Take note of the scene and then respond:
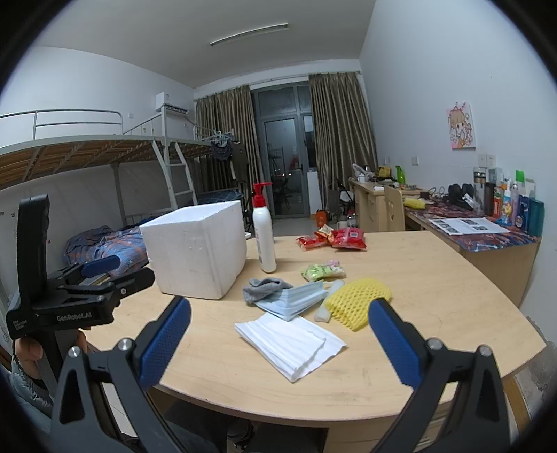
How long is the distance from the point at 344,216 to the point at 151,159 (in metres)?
2.961

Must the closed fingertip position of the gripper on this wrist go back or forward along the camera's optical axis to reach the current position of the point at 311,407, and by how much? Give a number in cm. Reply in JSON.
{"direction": "forward", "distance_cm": 3.8}

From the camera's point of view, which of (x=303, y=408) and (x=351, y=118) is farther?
(x=351, y=118)

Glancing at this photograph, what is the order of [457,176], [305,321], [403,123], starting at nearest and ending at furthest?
[305,321], [457,176], [403,123]

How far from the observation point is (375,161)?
3276mm

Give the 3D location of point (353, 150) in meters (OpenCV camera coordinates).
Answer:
(1.292, -1.521, 3.369)

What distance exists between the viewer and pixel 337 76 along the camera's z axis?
296.6 centimetres

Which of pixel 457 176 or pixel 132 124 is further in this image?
pixel 132 124

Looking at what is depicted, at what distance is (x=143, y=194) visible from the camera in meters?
2.599

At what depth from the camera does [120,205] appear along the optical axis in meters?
2.176

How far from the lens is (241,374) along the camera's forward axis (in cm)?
21.9

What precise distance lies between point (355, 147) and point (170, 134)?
10.737 feet

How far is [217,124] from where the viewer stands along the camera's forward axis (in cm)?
367.0

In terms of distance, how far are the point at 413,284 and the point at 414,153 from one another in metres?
2.018

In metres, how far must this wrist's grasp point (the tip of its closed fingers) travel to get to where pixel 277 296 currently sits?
0.213

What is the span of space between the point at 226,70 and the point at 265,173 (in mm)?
2271

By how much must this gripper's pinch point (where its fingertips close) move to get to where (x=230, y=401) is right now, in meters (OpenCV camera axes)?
(-0.055, 0.145, 0.050)

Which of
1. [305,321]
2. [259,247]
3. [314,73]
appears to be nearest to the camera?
[305,321]

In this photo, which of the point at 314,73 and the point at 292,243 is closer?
the point at 292,243

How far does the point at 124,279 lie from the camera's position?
0.143m

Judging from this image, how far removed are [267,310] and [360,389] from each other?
0.196 m

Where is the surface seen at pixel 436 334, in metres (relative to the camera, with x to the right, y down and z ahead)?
(0.223, 0.138, 0.220)

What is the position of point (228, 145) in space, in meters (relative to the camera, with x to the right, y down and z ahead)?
(-0.757, -1.360, 2.890)

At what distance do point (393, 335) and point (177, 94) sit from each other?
14.764ft

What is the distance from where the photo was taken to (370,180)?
261.8 cm

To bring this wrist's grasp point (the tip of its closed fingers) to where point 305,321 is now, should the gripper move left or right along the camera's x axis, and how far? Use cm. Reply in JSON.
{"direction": "right", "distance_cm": 3.8}

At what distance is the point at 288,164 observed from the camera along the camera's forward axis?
3.871m
